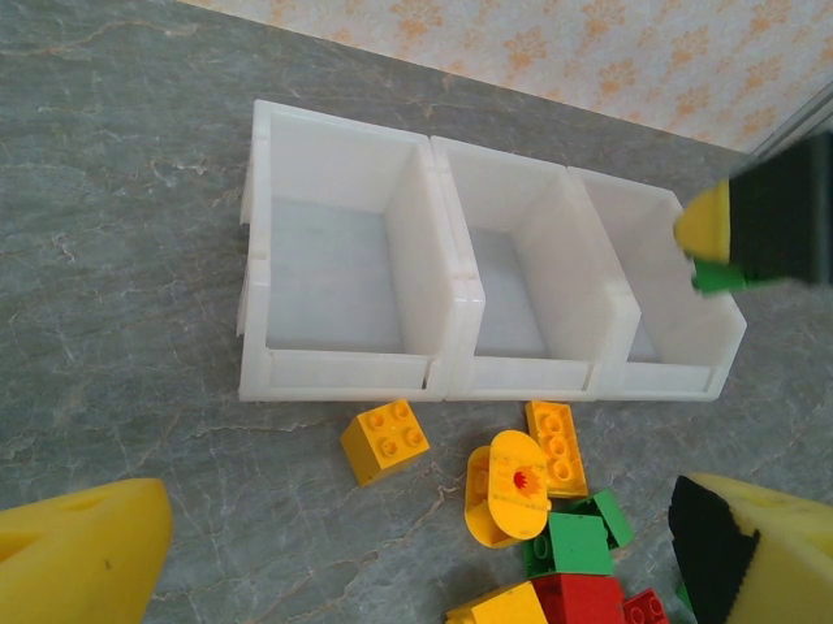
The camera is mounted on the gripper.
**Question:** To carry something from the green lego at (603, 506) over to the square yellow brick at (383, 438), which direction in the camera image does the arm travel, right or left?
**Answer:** left

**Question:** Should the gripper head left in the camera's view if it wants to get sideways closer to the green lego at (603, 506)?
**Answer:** no

